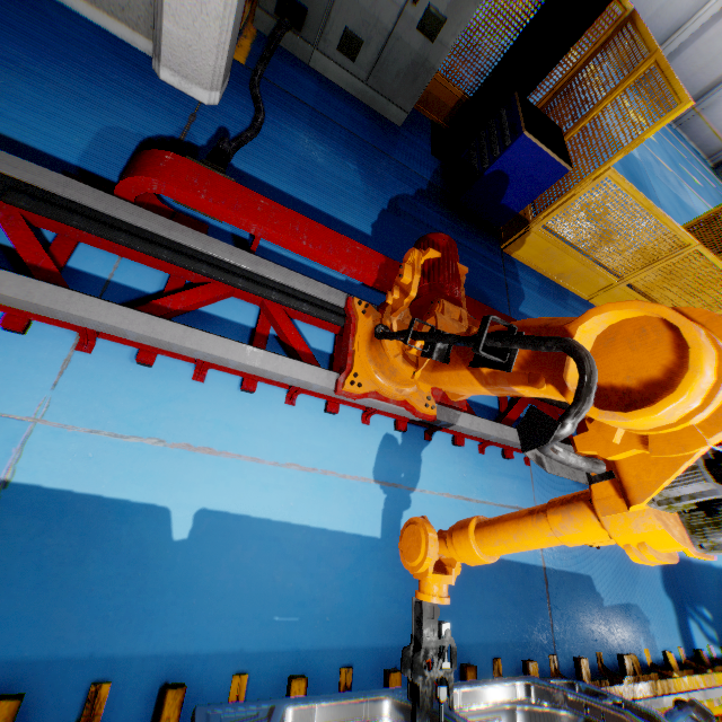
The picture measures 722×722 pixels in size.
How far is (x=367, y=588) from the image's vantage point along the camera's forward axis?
8.11 feet

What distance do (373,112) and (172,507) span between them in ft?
16.9

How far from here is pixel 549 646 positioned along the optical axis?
9.99ft

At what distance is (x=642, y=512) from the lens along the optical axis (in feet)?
3.24

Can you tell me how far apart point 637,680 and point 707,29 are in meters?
26.0

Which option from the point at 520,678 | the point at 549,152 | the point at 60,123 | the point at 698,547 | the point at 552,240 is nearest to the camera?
the point at 698,547

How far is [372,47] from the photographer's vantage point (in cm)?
422

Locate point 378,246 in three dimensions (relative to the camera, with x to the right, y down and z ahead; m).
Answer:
(0.19, -1.22, 3.85)

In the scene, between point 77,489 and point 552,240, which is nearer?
point 77,489

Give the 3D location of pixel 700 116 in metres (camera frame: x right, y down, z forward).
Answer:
(18.36, -13.22, 19.55)

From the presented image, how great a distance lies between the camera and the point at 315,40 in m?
4.20

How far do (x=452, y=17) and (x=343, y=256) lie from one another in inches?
134

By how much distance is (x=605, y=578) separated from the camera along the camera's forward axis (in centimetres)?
370

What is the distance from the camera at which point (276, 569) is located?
2240 mm

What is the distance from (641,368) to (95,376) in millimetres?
2594

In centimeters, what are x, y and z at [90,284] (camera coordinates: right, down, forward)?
(-173, -49, 231)

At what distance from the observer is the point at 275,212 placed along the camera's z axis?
8.20ft

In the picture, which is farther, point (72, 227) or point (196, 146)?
point (196, 146)

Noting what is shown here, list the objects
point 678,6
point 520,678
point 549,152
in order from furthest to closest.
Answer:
point 678,6 → point 549,152 → point 520,678

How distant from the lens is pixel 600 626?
3.42 metres

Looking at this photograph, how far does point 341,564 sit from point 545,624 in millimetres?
2048

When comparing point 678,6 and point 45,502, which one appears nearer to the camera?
point 45,502

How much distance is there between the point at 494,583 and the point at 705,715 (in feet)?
4.22
